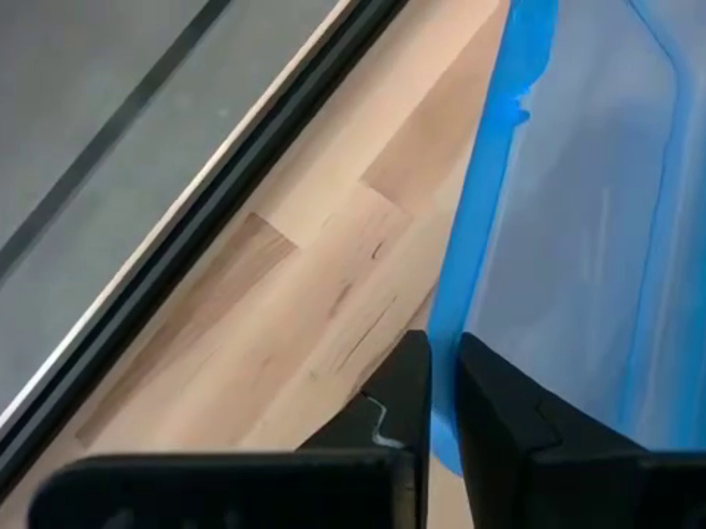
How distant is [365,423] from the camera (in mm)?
64

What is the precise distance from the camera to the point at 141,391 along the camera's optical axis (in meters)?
0.279

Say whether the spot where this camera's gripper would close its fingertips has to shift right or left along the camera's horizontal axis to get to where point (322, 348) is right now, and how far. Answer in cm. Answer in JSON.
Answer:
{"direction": "left", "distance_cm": 3.6}

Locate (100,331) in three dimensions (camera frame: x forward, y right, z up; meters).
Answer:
(0.290, -0.146, -0.039)

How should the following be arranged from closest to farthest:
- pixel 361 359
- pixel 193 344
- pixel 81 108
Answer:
1. pixel 361 359
2. pixel 193 344
3. pixel 81 108

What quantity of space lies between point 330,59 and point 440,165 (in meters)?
0.096

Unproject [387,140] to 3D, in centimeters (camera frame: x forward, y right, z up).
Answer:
(27.6, 2.1, 7.2)

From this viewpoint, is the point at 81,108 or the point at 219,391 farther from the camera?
the point at 81,108

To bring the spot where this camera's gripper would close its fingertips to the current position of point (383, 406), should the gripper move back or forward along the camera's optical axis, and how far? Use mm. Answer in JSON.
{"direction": "back", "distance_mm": 39}

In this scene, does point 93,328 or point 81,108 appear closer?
point 93,328

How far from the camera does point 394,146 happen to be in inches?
10.77

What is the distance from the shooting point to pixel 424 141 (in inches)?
10.61

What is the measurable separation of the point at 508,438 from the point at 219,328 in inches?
9.25

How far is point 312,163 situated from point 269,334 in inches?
4.00

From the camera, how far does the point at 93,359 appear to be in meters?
0.288

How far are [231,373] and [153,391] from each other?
48mm

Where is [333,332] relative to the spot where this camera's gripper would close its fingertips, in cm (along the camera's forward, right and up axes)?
(14.9, -3.0, -1.7)

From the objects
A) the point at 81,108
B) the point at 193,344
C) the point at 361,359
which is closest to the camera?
the point at 361,359

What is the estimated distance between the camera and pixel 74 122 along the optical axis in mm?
1469

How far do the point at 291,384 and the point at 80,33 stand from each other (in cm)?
170.2

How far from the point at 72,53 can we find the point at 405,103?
1.624 m

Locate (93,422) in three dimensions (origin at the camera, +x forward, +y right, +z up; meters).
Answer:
(0.282, -0.147, -0.090)

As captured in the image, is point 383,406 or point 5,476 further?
point 5,476

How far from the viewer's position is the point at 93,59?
4.942 feet

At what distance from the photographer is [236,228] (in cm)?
28.7

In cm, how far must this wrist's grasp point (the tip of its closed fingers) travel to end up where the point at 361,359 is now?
14.6

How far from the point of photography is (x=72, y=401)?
290mm
